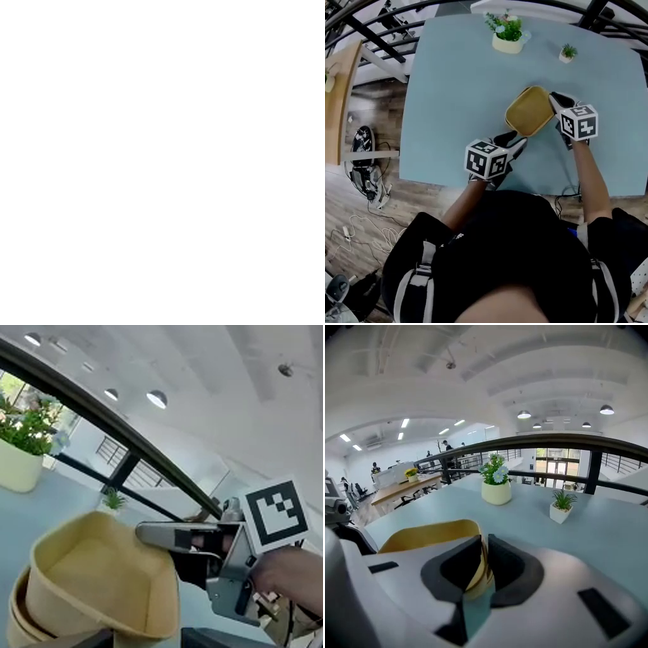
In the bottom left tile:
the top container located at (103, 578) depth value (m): 0.15
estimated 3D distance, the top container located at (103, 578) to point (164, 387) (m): 5.75
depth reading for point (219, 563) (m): 0.19
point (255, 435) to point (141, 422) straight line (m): 3.50
